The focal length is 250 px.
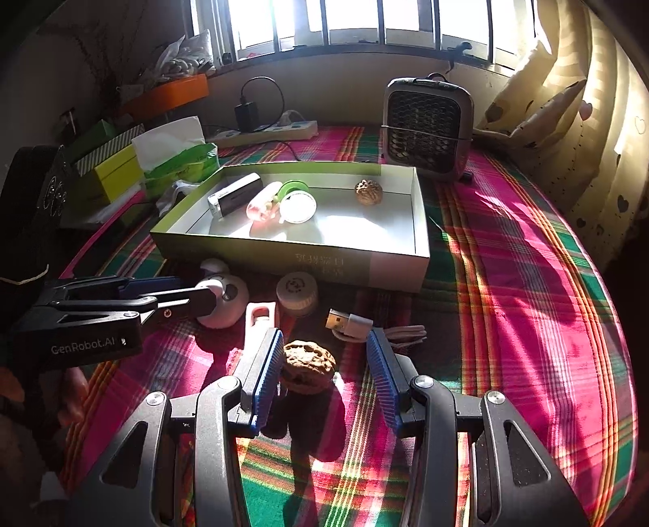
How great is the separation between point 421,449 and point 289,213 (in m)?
0.213

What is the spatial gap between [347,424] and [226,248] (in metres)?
0.148

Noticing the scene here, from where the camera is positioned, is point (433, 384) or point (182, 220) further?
point (182, 220)

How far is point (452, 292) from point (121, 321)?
0.202 metres

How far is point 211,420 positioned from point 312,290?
10.8 centimetres

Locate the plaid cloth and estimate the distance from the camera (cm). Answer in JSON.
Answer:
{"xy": [527, 284], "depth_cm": 16.3}

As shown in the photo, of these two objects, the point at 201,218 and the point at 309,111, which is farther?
the point at 309,111

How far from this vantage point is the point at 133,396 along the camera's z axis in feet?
0.407

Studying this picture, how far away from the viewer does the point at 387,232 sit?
0.217m

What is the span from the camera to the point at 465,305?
15.9 centimetres

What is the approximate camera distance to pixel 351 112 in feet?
1.771

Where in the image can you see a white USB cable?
[353,322]

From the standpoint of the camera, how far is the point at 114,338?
76mm

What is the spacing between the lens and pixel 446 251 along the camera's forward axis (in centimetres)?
19.8

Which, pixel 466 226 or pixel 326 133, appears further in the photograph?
pixel 326 133

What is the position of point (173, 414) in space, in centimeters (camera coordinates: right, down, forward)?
(-4.9, 4.7, 6.1)

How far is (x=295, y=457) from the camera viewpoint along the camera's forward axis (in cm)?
10.3

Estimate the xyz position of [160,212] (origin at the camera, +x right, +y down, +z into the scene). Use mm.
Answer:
(-223, -82, 285)

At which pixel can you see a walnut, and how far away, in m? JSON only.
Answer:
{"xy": [309, 365], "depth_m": 0.116}

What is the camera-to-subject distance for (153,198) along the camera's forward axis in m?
0.316
